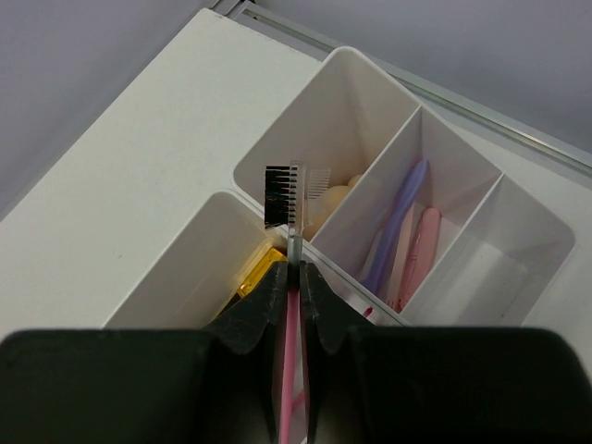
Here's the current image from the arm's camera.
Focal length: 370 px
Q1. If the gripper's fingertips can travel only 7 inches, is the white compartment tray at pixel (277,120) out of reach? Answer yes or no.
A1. No.

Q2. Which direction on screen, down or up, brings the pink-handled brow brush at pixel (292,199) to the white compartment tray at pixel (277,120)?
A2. Up.

